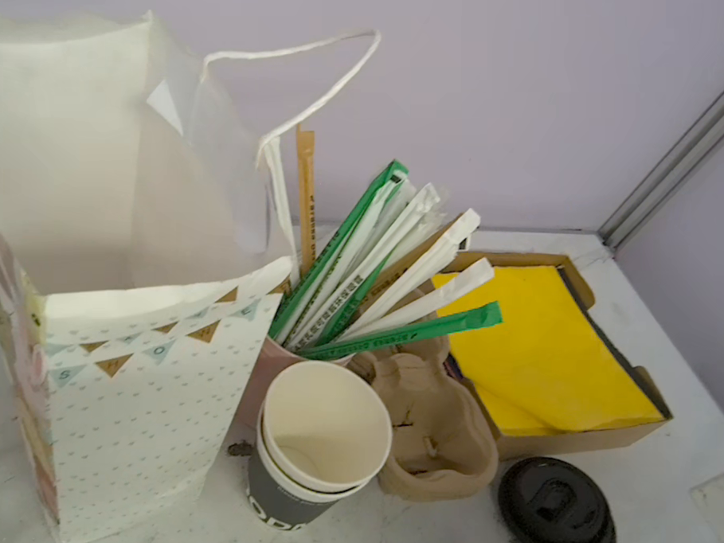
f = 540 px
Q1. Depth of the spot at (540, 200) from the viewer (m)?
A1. The camera is 0.837 meters from the spot at (540, 200).

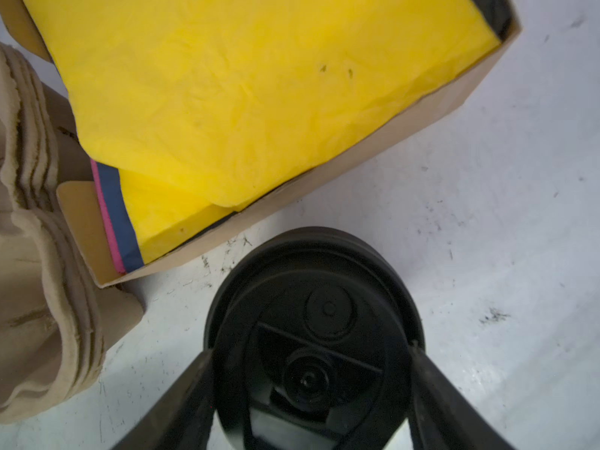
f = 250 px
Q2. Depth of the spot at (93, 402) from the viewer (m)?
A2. The camera is 0.216 meters from the spot at (93, 402).

